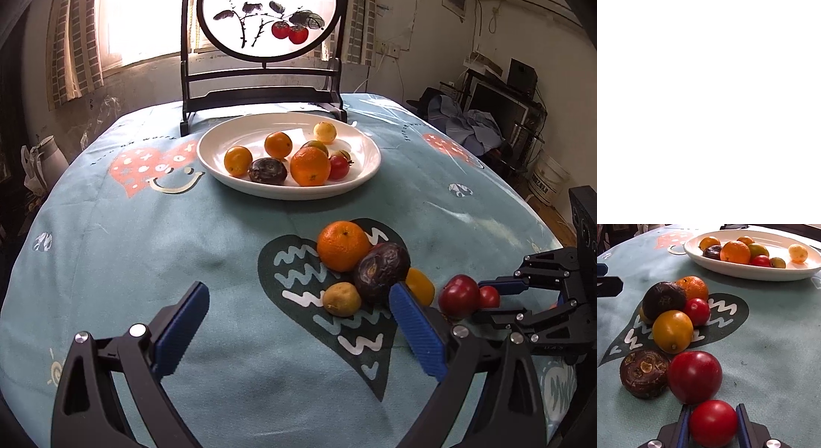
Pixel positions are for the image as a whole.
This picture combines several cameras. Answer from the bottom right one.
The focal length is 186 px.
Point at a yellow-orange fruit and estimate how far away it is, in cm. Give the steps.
Position in the image: (672, 331)
Opposite edges: (657, 346), (688, 316)
Apparent size = sqrt((688 - 657)**2 + (346 - 316)**2) = 43 px
True size ~ 3.7 cm
Distance from the camera = focal length * true size / apparent size = 186 * 3.7 / 43 = 16.0 cm
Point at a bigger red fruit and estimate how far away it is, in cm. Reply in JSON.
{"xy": [694, 377], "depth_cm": 11.5}
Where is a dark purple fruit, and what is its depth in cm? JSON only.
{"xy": [663, 300], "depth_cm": 15.3}
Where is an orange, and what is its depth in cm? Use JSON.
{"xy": [693, 286], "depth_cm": 18.9}
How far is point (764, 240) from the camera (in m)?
0.346
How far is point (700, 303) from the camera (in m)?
0.179
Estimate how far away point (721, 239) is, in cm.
34.9
